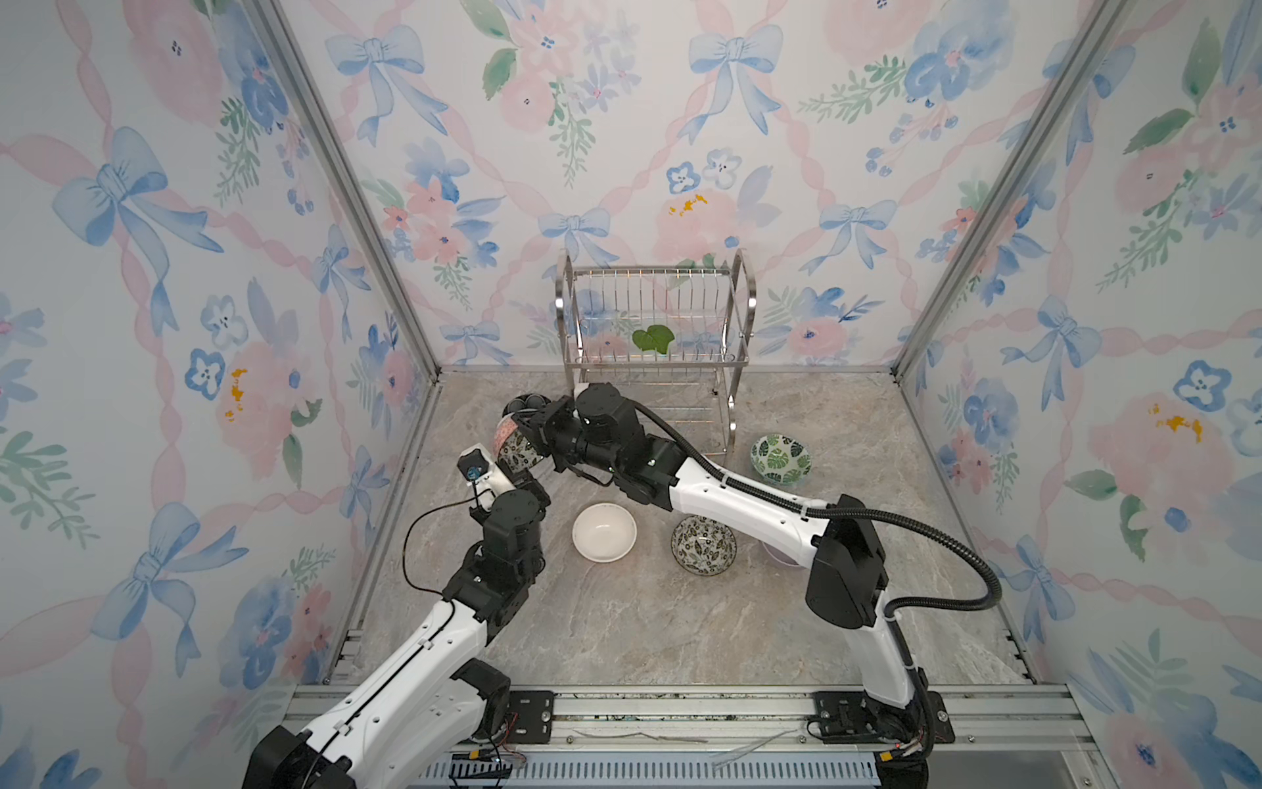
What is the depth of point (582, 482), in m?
1.025
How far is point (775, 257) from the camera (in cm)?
104.2
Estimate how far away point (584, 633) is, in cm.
83.7
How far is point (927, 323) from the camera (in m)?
1.126
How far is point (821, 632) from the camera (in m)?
0.840
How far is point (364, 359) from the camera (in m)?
0.982
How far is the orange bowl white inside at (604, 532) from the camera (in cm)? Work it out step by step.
Actual size ≈ 12.1 cm
Opposite edges: (581, 509), (628, 556)
Size in pixels = √((628 - 581)² + (556 - 509)²) = 66 px
Focal length ≈ 490 px
Distance from the camera = focal length × actual size / size in pixels = 490 × 12.1 / 66 = 89.8 cm
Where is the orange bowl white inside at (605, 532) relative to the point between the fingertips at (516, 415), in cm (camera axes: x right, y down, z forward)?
12.4, 21.9, 17.7
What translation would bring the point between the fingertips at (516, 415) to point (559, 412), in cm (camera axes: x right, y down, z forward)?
7.8, -0.4, -7.6
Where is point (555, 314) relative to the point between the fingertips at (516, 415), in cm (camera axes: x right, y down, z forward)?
5.4, -16.4, 4.2
